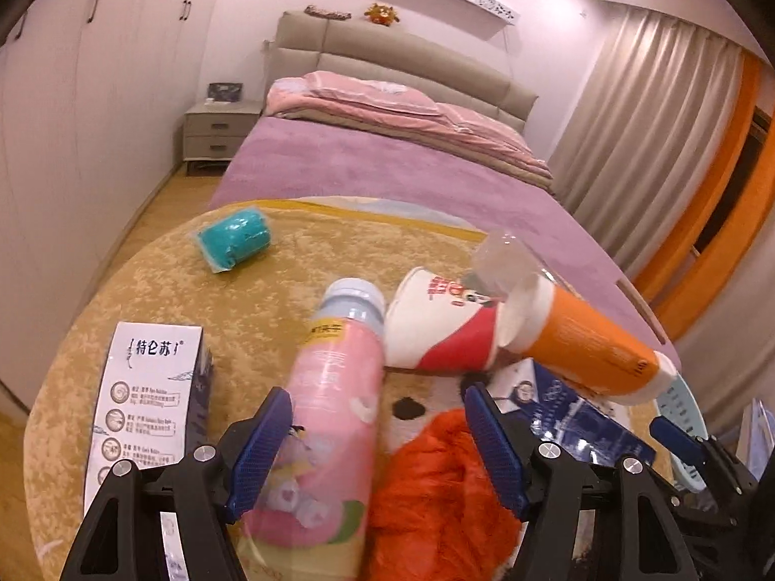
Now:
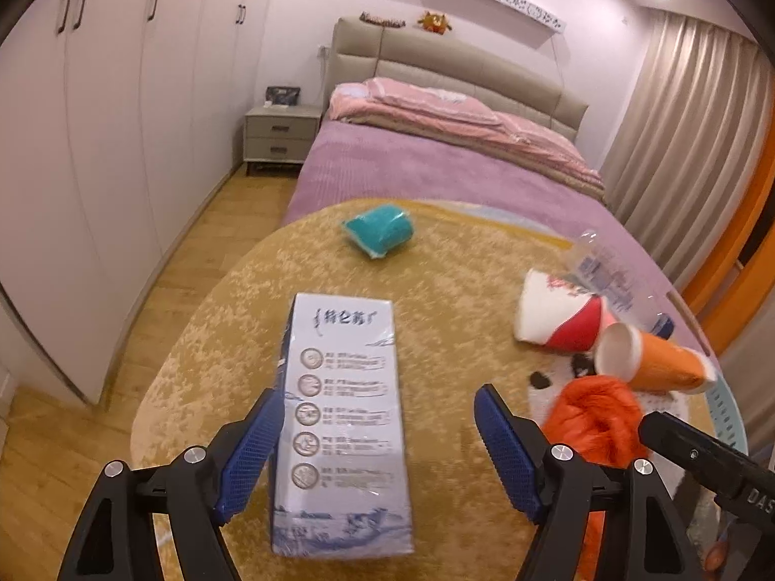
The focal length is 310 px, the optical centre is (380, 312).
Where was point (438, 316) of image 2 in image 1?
[283, 335]
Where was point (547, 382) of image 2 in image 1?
[421, 409]
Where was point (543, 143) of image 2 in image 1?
[487, 133]
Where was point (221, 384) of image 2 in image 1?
[72, 411]
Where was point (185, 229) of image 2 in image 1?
[123, 233]
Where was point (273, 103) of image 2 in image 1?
[214, 100]
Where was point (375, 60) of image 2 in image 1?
[318, 53]
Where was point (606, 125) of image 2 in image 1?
[557, 115]
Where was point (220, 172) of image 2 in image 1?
[159, 173]
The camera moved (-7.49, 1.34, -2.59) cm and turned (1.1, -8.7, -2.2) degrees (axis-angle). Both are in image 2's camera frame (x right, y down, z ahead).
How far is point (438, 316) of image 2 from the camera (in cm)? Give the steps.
In image 1: (283, 335)
Lens distortion: small
Without the rotation = (283, 335) rotated by (-1.1, 8.7, 2.2) degrees = (332, 337)
Disparity in x = 332 − 438 = -106 px
Pixels from centre = 332 − 380 = -48 px
Depth = (focal length × move right − pixels from centre × move ahead) ÷ disparity = (310 × (-7.49) − (-48) × (-2.59)) ÷ (-106) = (-2321.9 − 124.32) ÷ (-106) = -2446.22 ÷ (-106) = 23.1 cm
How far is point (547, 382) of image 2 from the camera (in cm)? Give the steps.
In image 1: (421, 409)
Lens distortion: too large to triangulate
Depth by eye ≈ 20.3 cm
